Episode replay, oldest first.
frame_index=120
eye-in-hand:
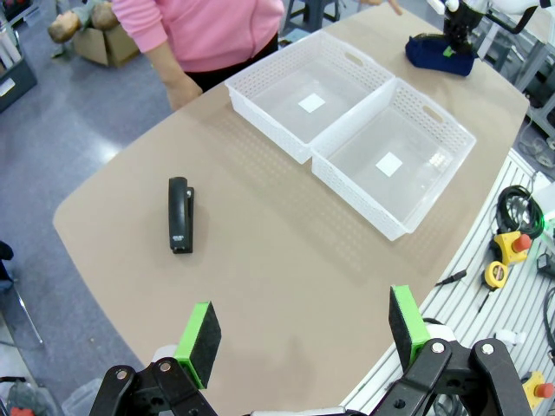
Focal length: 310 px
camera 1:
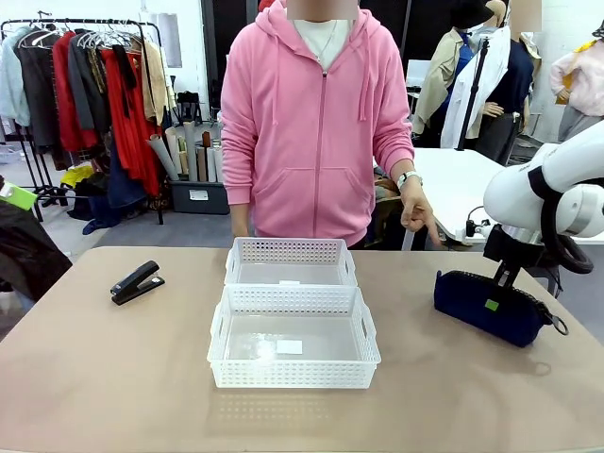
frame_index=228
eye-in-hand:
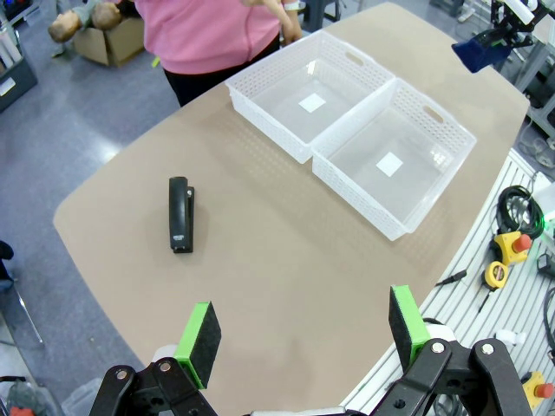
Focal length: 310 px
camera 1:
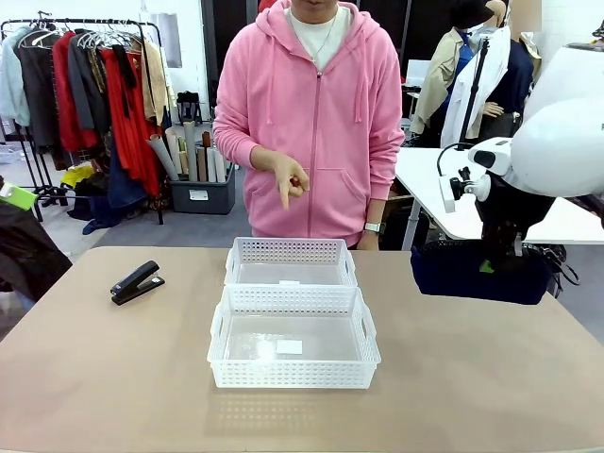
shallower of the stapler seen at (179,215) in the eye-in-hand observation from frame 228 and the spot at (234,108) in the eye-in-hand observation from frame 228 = the stapler seen at (179,215) in the eye-in-hand observation from frame 228
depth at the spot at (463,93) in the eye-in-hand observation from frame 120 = 70.8 centimetres
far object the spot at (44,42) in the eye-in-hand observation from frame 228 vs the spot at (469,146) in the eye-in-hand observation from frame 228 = the spot at (44,42) in the eye-in-hand observation from frame 228
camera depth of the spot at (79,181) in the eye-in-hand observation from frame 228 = 155.1 centimetres
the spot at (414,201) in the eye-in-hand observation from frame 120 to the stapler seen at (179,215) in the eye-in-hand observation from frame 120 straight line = 41.9 centimetres
